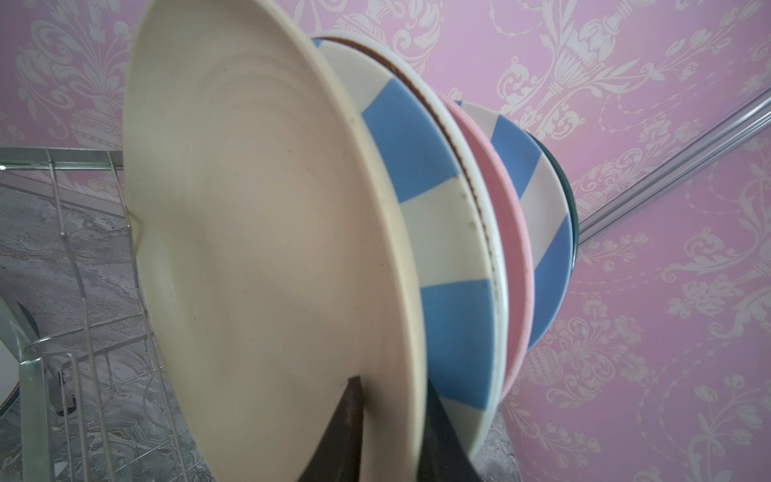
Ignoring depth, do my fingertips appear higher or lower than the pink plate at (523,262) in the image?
Lower.
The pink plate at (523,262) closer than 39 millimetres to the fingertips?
No.
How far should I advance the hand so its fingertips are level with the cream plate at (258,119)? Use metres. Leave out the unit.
0.042
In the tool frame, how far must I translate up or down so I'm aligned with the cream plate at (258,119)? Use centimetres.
8.0 up
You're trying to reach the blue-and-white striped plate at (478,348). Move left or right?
right
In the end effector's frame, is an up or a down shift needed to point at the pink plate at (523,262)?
up
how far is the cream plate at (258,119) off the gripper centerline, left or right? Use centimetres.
4.7 to the left
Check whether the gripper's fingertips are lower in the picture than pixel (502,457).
No.
